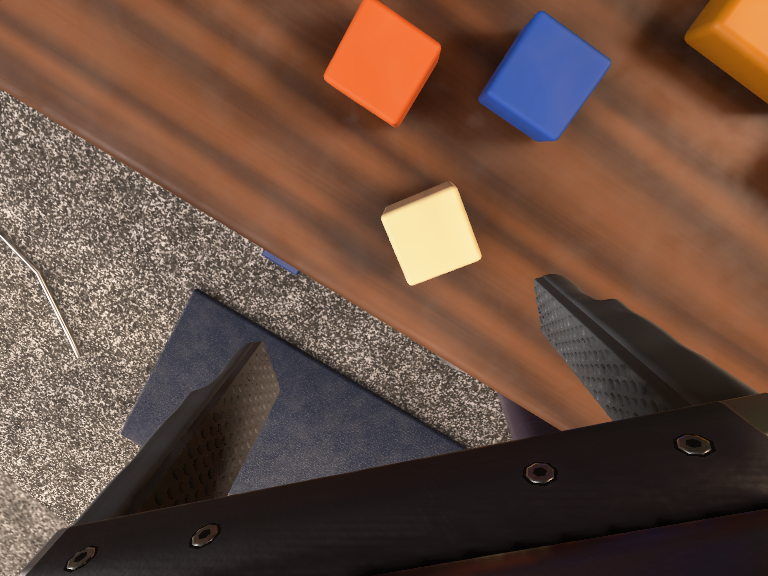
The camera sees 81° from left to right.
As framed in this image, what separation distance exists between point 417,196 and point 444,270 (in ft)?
0.202

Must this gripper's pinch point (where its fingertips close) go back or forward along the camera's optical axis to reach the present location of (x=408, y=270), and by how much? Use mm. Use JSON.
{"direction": "forward", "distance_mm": 159}

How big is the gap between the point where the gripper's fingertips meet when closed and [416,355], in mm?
1017

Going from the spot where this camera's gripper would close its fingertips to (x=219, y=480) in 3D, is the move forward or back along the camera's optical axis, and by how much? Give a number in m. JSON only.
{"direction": "back", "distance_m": 0.054}

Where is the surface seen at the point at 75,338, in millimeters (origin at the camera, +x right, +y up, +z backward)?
(-846, -138, -1239)

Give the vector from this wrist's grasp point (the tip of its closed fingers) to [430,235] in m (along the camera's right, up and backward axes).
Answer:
(0.027, 0.059, -0.150)

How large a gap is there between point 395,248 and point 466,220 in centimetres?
5.6

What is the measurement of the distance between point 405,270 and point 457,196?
6.7 cm

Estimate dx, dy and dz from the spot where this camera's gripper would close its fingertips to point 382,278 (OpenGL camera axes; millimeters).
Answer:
(-8, 28, -214)

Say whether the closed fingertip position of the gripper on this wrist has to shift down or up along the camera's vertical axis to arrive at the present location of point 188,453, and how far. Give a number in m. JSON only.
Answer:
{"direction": "down", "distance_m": 0.024}

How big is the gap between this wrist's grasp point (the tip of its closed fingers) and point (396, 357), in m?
1.020

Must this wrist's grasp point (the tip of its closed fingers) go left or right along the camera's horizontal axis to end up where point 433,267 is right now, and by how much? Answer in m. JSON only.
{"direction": "right", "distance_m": 0.030}

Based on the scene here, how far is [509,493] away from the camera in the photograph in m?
0.061

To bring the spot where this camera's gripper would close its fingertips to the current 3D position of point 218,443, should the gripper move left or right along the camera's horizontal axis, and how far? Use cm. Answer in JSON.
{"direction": "left", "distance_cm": 5.6}

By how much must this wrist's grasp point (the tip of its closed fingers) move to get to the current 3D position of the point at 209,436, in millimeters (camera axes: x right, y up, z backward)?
(-58, -23, 53)

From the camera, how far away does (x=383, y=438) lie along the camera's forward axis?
4.077 feet

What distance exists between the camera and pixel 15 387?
1300 millimetres

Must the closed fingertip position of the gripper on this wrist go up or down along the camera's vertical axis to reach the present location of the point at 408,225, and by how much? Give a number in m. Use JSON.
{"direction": "up", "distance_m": 0.066}

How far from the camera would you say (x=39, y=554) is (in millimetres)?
88

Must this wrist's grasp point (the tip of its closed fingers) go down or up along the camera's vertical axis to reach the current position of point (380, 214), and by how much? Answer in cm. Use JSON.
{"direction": "up", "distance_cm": 8.2}
